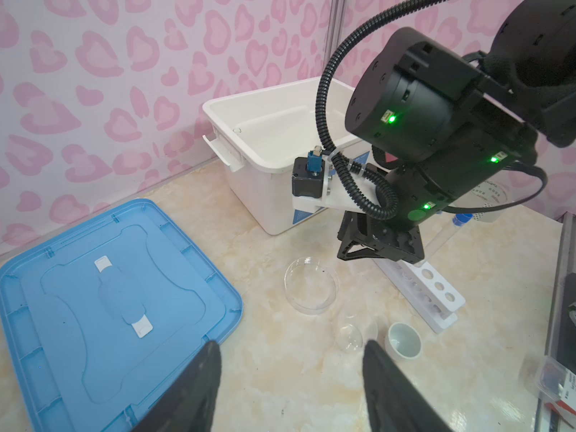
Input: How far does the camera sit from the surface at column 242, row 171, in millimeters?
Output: 423
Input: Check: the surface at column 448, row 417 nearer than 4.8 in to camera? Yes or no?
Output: no
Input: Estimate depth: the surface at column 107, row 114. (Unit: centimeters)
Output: 44.3
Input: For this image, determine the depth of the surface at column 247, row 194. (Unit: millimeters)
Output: 459
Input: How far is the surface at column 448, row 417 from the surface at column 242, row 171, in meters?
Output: 0.433
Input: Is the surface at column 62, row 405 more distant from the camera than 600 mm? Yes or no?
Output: no
